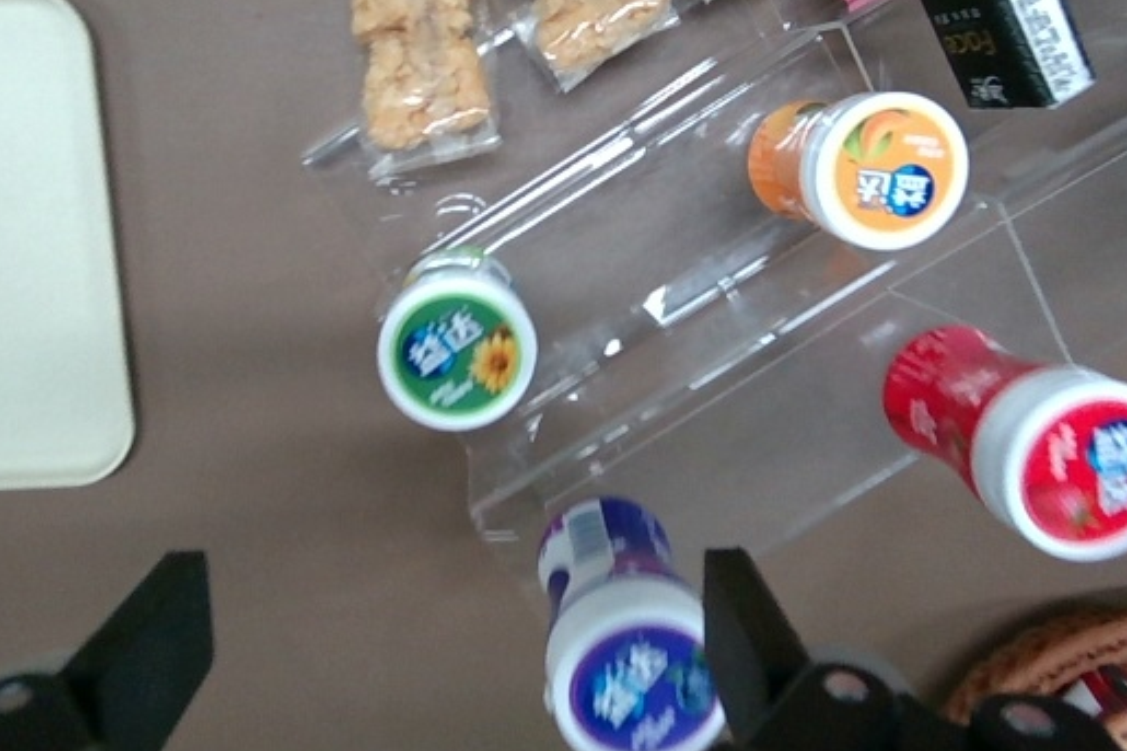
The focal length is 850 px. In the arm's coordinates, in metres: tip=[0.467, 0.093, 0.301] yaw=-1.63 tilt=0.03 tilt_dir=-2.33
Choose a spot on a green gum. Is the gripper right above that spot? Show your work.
Green gum: pixel (456, 355)
Where the gripper would land: (483, 363)
Error right in the image ≈ -0.009 m
Error up in the image ≈ 0.002 m
Image right, in the arm's axes = (cos(yaw), sin(yaw)) = (cos(-1.63), sin(-1.63)) = (-0.059, -0.998)
Image up, in the arm's axes = (-sin(yaw), cos(yaw)) = (0.998, -0.059)
Move = error right × image right + error up × image up = -0.009 × (-0.059, -0.998) + 0.002 × (0.998, -0.059) = (0.003, 0.009) m
New position = tip + move = (0.467, 0.093) + (0.003, 0.009) = (0.470, 0.102) m
Distance to move = √(0.003² + 0.009²) = 0.009 m
Lined up (within 0.02 m)? 0.009 < 0.02, so yes
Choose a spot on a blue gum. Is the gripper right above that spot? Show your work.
Blue gum: pixel (629, 662)
Where the gripper would land: (483, 363)
Error right in the image ≈ 0.042 m
Error up in the image ≈ -0.076 m
Image right, in the arm's axes = (cos(yaw), sin(yaw)) = (cos(-1.63), sin(-1.63)) = (-0.059, -0.998)
Image up, in the arm's axes = (-sin(yaw), cos(yaw)) = (0.998, -0.059)
Move = error right × image right + error up × image up = 0.042 × (-0.059, -0.998) + (-0.076) × (0.998, -0.059) = (-0.078, -0.037) m
New position = tip + move = (0.467, 0.093) + (-0.078, -0.037) = (0.389, 0.056) m
Distance to move = √((-0.078)² + (-0.037)²) = 0.086 m
Lined up (within 0.02 m)? 0.086 ≥ 0.02, so no
